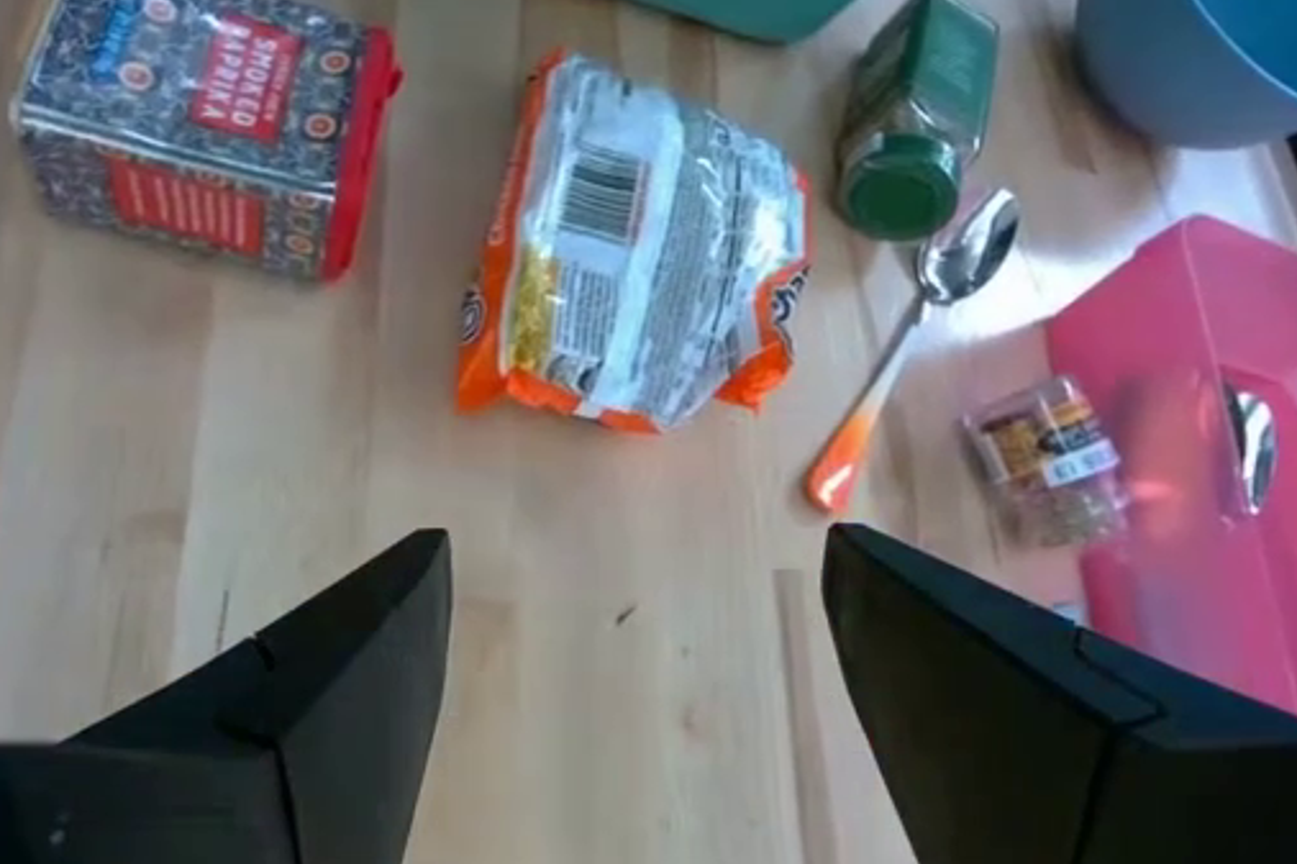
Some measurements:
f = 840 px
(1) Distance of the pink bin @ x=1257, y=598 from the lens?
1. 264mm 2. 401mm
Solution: 1
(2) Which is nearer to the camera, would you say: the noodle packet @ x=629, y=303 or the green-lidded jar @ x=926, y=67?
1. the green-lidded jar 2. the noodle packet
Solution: 2
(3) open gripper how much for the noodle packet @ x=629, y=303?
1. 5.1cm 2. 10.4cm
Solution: 2
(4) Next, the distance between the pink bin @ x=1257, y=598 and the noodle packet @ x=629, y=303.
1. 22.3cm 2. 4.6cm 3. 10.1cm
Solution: 1
